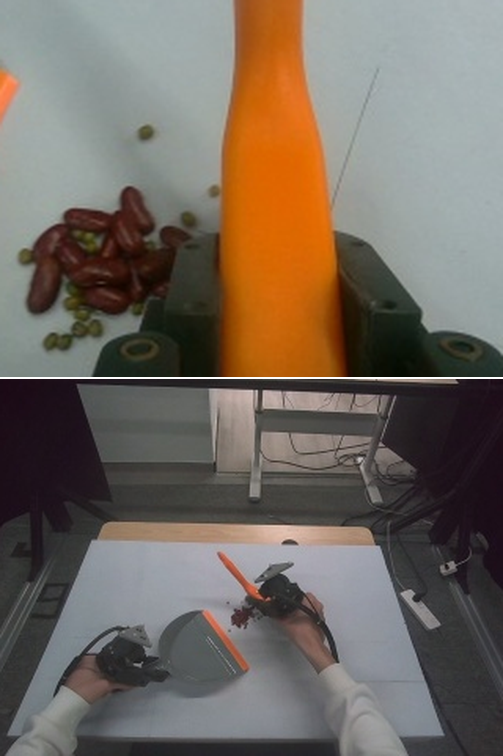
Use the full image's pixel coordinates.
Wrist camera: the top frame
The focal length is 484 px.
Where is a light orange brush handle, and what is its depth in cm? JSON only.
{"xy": [280, 256], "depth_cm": 8.9}
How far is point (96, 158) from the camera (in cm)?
16.7
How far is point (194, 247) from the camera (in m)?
0.107
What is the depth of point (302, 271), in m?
0.088
